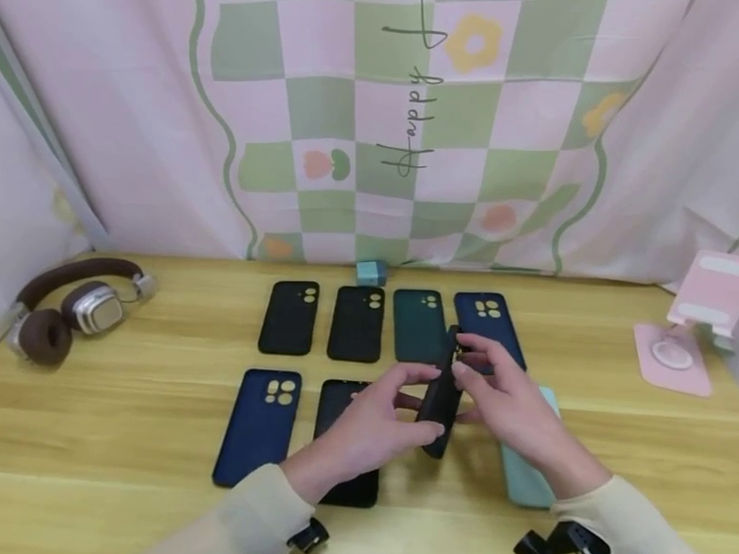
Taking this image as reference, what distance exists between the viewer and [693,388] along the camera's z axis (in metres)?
0.623

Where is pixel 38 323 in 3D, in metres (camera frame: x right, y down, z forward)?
(-0.429, 0.067, 0.580)

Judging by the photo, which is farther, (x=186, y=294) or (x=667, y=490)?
(x=186, y=294)

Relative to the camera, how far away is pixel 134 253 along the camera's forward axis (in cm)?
79.6

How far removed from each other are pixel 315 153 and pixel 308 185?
55 millimetres

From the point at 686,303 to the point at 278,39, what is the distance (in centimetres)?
61.0

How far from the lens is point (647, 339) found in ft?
2.237

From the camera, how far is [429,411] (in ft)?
1.533

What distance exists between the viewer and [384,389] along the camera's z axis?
44.5cm

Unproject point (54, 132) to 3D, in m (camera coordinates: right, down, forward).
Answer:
(-0.436, -0.223, 0.613)

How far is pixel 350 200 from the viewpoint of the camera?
67.5cm

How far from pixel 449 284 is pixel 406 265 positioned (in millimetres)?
84

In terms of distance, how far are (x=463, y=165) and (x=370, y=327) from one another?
28.4 centimetres

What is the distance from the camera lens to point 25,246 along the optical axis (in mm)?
643

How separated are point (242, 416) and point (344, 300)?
24.8 centimetres

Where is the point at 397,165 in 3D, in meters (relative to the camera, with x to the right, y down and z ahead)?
(0.037, -0.161, 0.601)

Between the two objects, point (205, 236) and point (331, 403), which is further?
point (205, 236)

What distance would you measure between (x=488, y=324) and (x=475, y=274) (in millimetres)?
115

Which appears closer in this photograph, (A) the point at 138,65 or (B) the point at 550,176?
(A) the point at 138,65

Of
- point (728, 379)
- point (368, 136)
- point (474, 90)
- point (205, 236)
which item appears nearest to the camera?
point (474, 90)

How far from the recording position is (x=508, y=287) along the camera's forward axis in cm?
74.5

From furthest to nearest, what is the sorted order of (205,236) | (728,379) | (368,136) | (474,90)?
1. (205,236)
2. (728,379)
3. (368,136)
4. (474,90)

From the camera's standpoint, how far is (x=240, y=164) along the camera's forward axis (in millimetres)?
626
